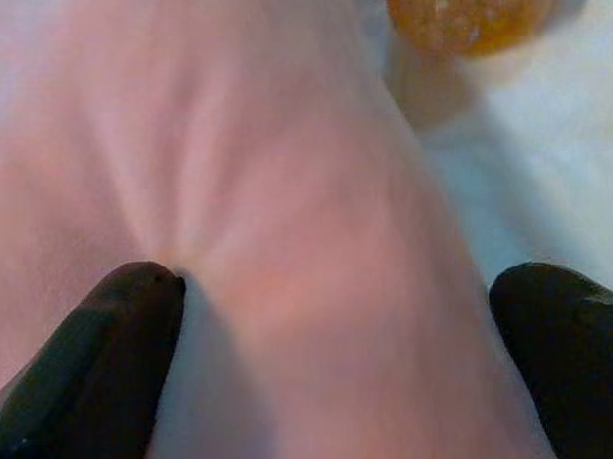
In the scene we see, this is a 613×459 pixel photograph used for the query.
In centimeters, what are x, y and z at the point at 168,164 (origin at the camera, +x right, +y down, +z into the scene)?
(-2.9, -1.4, 10.3)

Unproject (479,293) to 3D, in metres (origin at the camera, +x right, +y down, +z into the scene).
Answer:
(0.034, 0.012, 0.095)

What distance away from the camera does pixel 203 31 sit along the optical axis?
0.109 meters

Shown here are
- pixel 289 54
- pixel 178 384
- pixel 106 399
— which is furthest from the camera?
pixel 289 54

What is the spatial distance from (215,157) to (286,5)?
0.146 feet

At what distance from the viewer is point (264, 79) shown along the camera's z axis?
0.105 meters

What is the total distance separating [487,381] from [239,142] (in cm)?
6.5

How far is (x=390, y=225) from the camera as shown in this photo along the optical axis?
0.294ft

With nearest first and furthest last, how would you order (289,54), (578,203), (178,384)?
1. (178,384)
2. (289,54)
3. (578,203)

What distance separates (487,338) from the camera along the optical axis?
0.088 m

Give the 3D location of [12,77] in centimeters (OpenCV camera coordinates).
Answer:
(-7.0, -3.6, 11.5)

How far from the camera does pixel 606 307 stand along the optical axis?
0.074 m

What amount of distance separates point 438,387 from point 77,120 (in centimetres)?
9.3

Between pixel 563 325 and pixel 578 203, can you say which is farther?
pixel 578 203

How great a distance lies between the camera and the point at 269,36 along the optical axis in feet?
0.363

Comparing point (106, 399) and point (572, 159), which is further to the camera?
point (572, 159)

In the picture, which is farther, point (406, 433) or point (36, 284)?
point (36, 284)

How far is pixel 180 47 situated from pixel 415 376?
0.277 feet

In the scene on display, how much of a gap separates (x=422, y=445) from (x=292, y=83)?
75mm

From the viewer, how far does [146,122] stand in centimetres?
10.6

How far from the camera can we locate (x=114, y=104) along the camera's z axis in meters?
0.108

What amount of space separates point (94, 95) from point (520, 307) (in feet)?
0.326

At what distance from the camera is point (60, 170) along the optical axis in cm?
10.5
